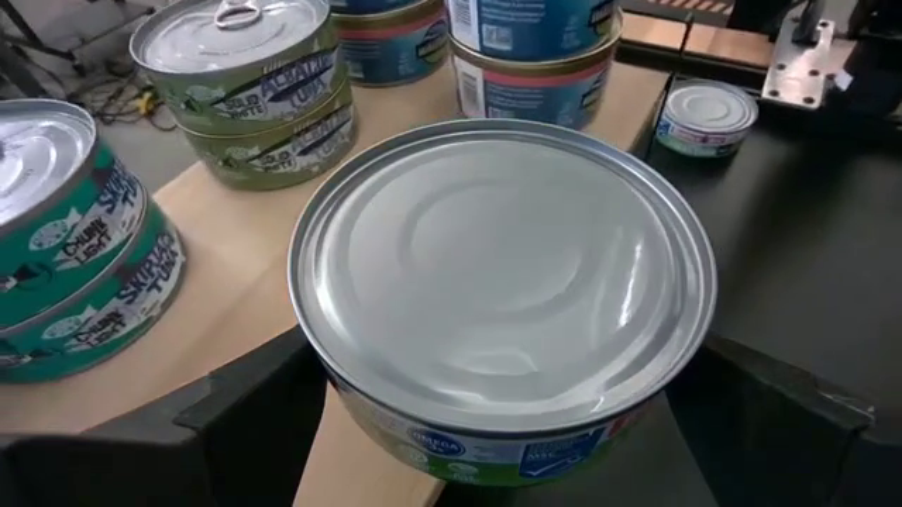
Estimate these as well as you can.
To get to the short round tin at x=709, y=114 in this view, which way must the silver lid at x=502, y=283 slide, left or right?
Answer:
right
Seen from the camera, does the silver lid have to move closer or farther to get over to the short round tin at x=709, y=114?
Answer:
farther
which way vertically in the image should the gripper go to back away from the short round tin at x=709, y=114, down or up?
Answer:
down
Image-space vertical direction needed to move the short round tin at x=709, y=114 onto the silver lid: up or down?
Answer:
down
